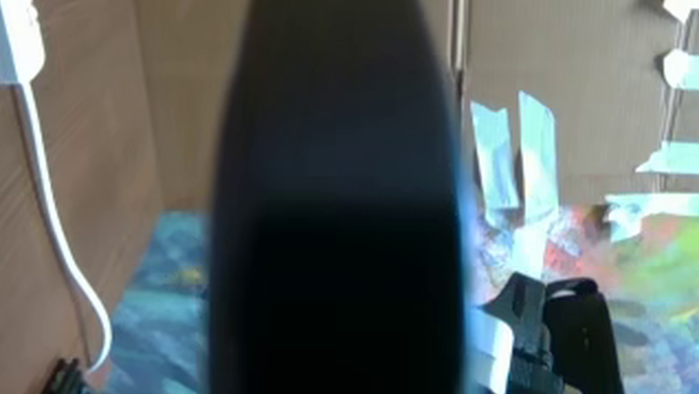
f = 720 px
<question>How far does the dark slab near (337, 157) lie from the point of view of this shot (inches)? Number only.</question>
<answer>1.9</answer>
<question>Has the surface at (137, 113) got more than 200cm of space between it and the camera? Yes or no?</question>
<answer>No</answer>
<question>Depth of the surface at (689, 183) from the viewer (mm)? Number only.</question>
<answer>1084</answer>
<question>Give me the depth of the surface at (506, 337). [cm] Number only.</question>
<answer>19.8</answer>
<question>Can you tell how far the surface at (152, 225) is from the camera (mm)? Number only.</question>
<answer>1033</answer>
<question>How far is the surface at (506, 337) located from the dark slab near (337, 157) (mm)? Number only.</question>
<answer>161</answer>
